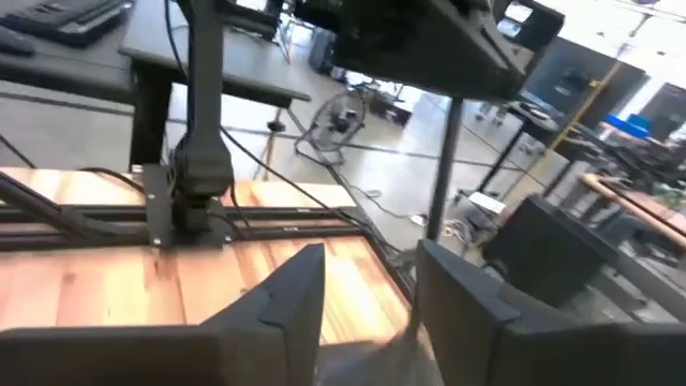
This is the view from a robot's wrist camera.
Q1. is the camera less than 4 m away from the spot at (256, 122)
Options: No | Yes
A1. Yes

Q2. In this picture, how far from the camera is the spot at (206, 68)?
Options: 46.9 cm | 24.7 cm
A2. 46.9 cm

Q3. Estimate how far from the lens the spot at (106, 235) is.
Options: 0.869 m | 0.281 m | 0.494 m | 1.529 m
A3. 0.494 m

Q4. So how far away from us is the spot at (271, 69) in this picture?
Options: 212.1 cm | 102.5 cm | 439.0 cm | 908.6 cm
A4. 102.5 cm

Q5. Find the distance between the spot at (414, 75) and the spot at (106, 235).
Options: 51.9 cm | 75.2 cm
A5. 51.9 cm

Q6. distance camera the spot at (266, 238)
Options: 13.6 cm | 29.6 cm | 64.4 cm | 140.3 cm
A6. 64.4 cm

